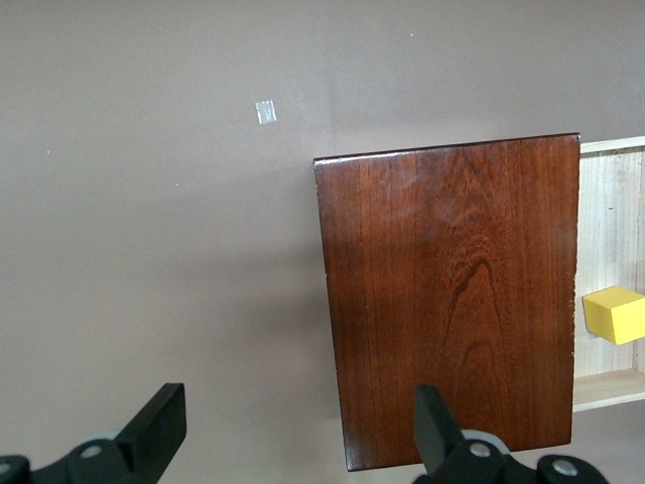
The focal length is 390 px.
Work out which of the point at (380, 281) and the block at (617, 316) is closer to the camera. The closer one is the point at (380, 281).
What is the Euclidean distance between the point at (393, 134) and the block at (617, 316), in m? About 0.36 m apart.
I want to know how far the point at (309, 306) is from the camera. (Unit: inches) Depth: 24 in.
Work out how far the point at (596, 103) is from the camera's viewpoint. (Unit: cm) Approximately 56 cm.
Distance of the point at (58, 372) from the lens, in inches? Looks like 24 in.
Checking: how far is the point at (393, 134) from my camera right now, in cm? Around 56 cm.
